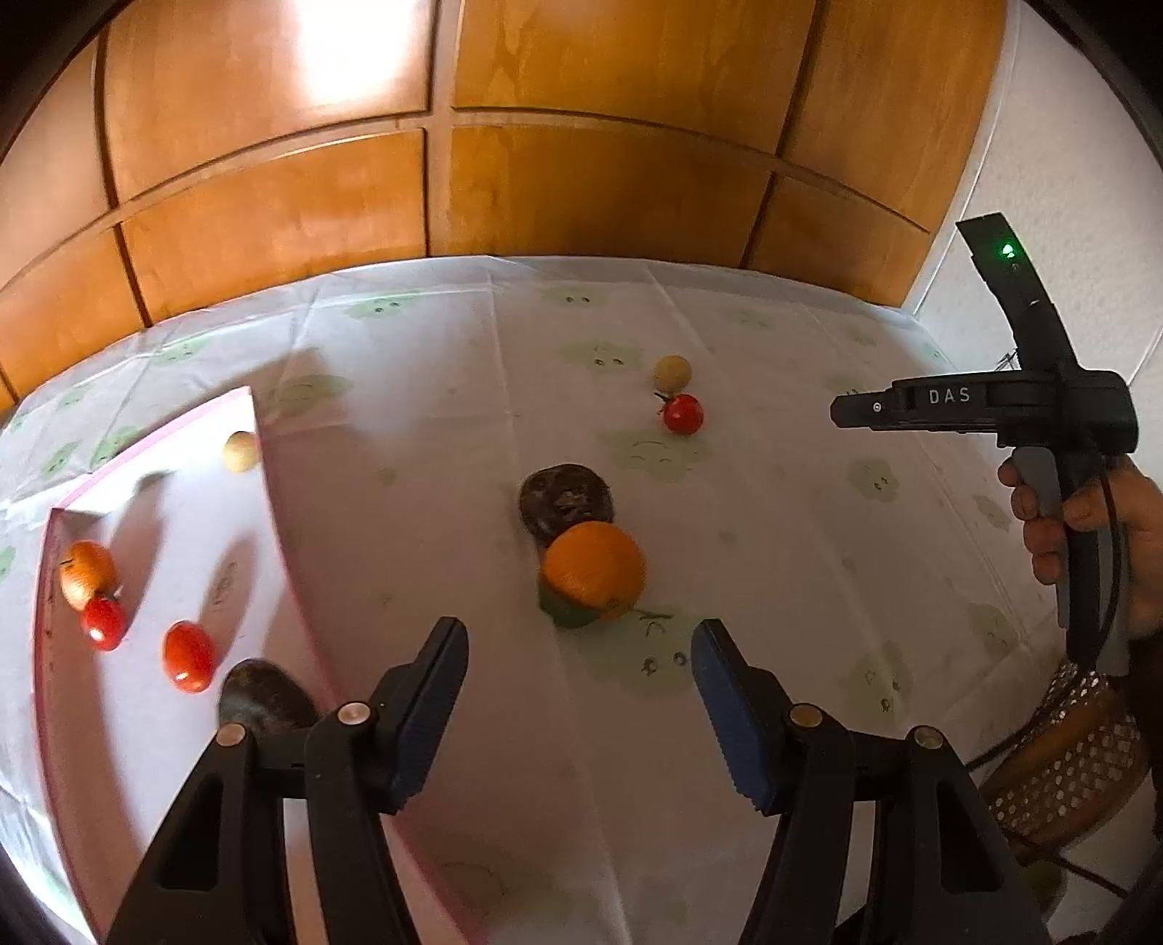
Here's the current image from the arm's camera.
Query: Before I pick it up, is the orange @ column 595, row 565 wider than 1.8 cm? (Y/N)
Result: Y
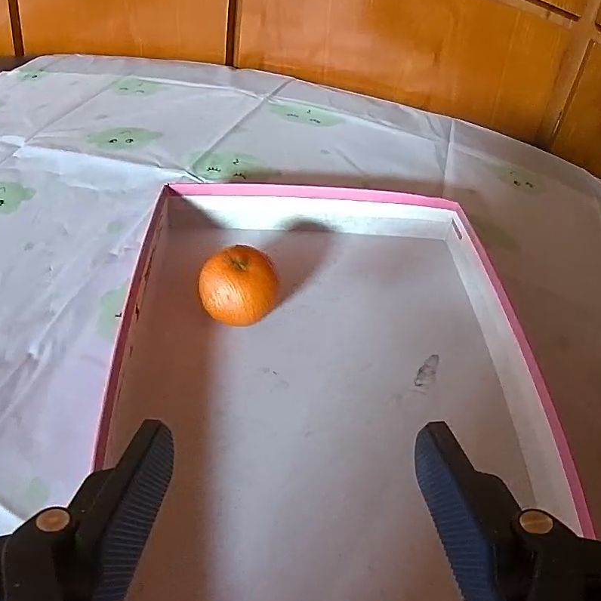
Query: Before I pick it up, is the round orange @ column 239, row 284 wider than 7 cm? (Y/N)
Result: N
